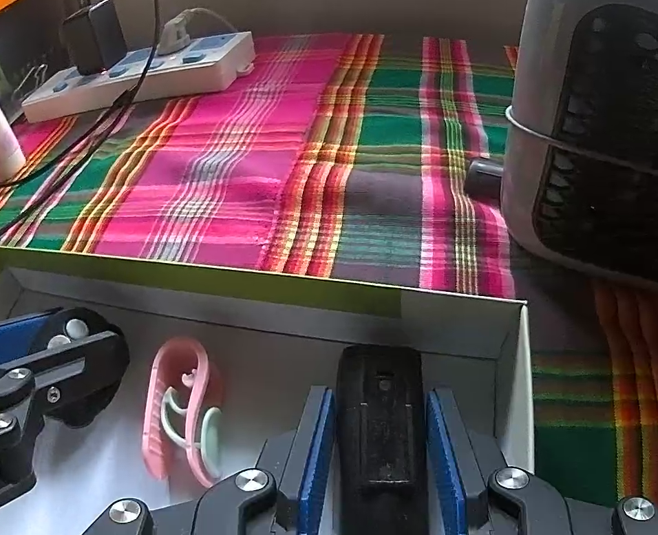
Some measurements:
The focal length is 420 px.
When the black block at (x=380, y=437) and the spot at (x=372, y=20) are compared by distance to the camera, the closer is the black block at (x=380, y=437).
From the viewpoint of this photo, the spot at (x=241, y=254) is 18.7 cm away.
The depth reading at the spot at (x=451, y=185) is 20.6 cm.
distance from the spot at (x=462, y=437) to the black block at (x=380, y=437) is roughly 2.4 cm
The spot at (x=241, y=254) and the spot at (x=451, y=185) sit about 10.8 cm from each other.
